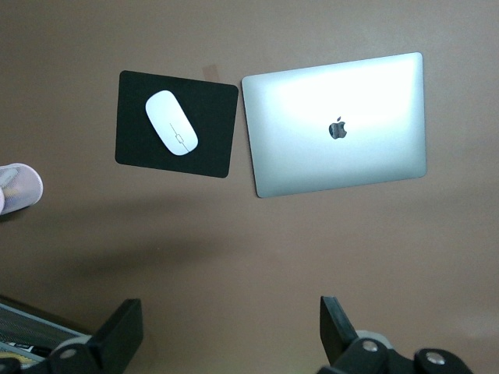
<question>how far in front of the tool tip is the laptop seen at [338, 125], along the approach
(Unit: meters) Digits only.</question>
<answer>0.370</answer>
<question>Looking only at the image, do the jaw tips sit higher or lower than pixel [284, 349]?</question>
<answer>higher</answer>
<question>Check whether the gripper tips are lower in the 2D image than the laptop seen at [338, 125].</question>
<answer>yes</answer>
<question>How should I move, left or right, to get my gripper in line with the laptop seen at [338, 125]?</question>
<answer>right</answer>
